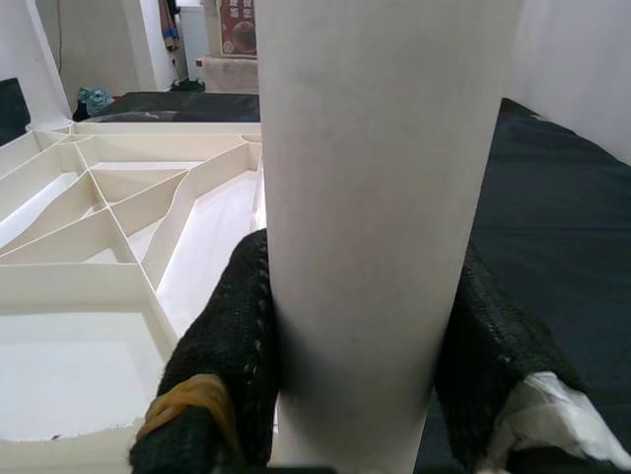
Seen from the camera, the point at [266, 314] lies at a depth of 6.6 cm.
In this image, the depth of the ribbed underside at [98, 218] is roughly 30.2 cm.
Seen from the camera, of the point at [427, 57] and the point at [54, 238] the further one is the point at [54, 238].
The nearer to the camera, of the point at [563, 266] and the point at [283, 387], is the point at [283, 387].
The point at [386, 311] lies at roughly 5.8 cm from the camera.
Seen from the camera, the point at [256, 317] lies at a depth of 6.3 cm.
The distance of the point at [54, 238] from the ribbed underside at [98, 218] is about 3.2 cm.
